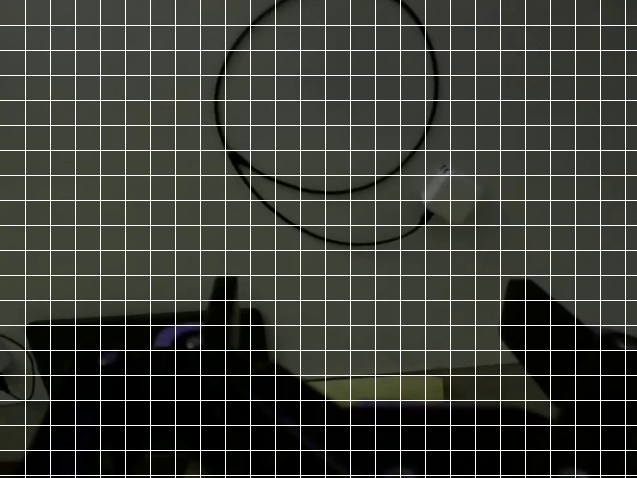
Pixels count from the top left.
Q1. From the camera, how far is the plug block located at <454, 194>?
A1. 48.9 cm.

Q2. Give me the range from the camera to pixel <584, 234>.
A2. 53.0 cm.

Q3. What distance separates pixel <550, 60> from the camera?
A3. 46.8 cm.

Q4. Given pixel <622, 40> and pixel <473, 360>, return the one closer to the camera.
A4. Pixel <622, 40>.

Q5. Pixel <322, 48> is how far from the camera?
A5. 47.1 cm.

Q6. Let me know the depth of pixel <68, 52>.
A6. 48.0 cm.

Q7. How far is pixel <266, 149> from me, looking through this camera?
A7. 51.0 cm.

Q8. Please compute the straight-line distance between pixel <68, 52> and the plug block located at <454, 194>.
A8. 41.4 cm.

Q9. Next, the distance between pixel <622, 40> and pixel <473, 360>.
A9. 36.2 cm.

